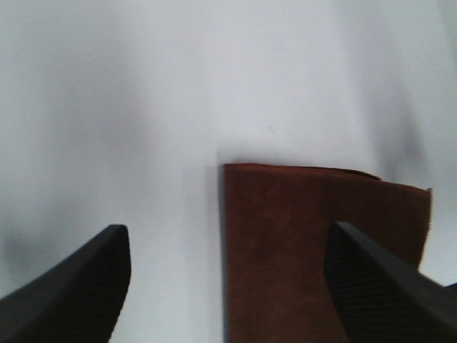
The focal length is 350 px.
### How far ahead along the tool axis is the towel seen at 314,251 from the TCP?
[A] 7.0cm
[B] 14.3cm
[B]

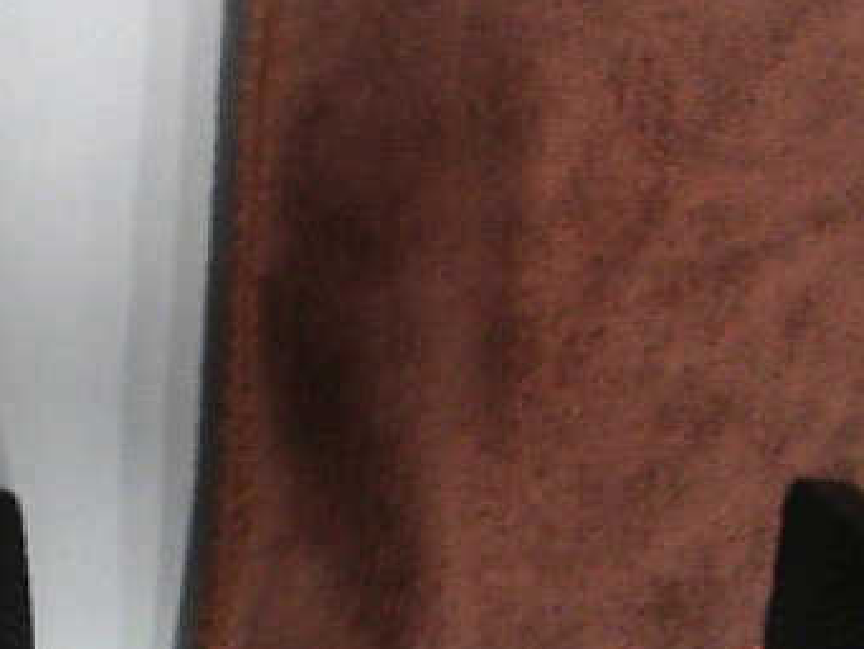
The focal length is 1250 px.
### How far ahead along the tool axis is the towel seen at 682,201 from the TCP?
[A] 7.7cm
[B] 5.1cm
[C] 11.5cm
[A]

